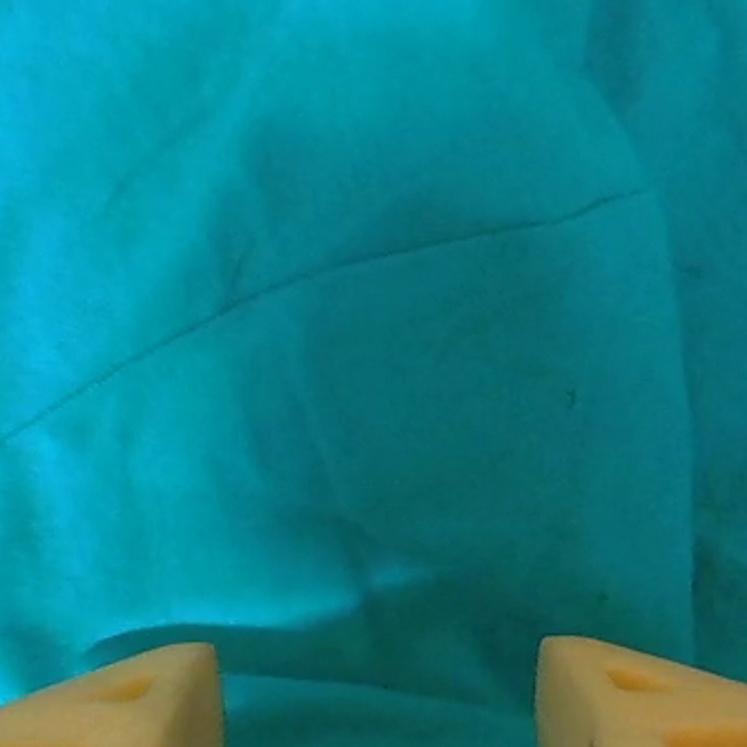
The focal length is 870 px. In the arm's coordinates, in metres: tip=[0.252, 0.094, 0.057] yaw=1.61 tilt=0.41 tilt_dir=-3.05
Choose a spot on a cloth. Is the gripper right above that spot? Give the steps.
Cloth: at (351, 250)
Going straight down, the gripper lands at: (383, 596)
Gap right in the picture ≈ -0.003 m
Gap up in the picture ≈ 0.048 m
Picture right, in the arm's axes = (cos(yaw), sin(yaw)) = (cos(1.61), sin(1.61)) = (-0.039, 0.999)
Picture up, in the arm's axes = (-sin(yaw), cos(yaw)) = (-0.999, -0.039)
Move = gap right * picture right + gap up * picture up = -0.003 * (-0.039, 0.999) + 0.048 * (-0.999, -0.039) = (-0.048, -0.005) m
Target = tip + move = (0.252, 0.094) + (-0.048, -0.005) = (0.204, 0.089) m
Distance to move = sqrt((-0.048)^2 + (-0.005)^2) = 0.048 m
Lined up (within 0.02 m)? 0.048 >= 0.02, so no
